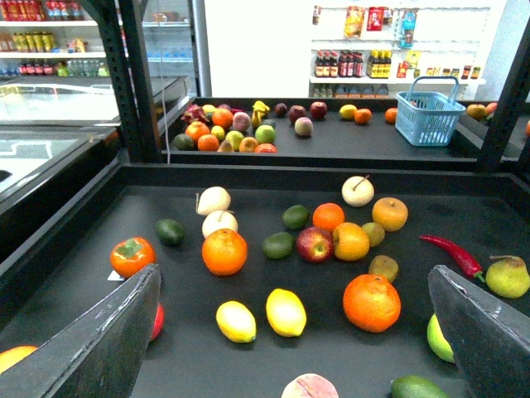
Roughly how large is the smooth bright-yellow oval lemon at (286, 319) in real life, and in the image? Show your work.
Actual size ≈ 8.2 cm
Endpoints: (286, 289), (286, 337)
Size in the image = 337 - 289 = 48 px
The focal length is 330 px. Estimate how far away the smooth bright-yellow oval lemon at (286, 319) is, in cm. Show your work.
Depth = focal length * actual size / size in the image = 330 * 8.2 / 48 = 56.4 cm
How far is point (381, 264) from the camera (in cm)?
68.2
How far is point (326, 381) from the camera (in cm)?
49.0
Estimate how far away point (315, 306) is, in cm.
65.1
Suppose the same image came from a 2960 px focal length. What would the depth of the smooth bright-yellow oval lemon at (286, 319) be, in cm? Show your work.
Depth = focal length * actual size / size in the image = 2960 * 8.2 / 48 = 505.7 cm
